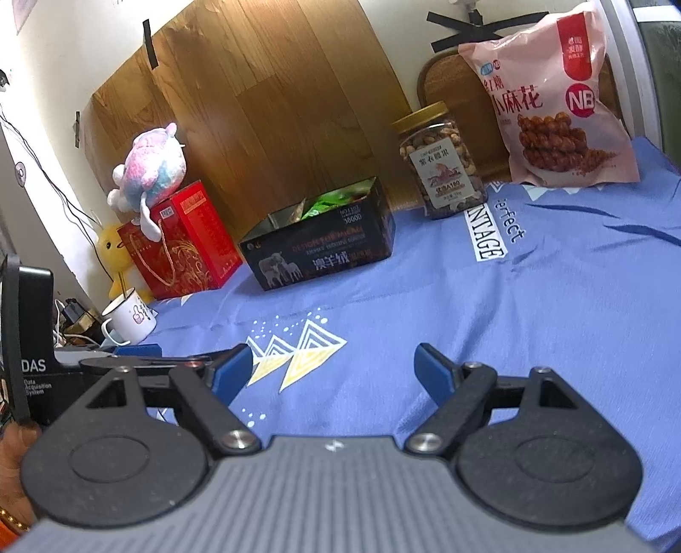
### Between the point at [71, 382] and the point at [602, 246], how much farther out is the latter (cm)? A rough figure will do.
Approximately 8 cm

### Which object has the greater depth, the point at [102, 126] or the point at [504, 150]?
The point at [102, 126]

### What depth does the camera see the point at [232, 199] at (cm)? A rough figure will do.
Approximately 60 cm

### Say how far the point at [504, 150] is from the point at [102, 126]. Measure in cm. A rough figure will do.
Approximately 84 cm

### Give the depth of the point at [276, 149] relative to the camera. Measure in cm. A rough figure will do.
Approximately 53 cm

### The point at [282, 531] — depth (cm)? A rough figure will do.
Approximately 3 cm

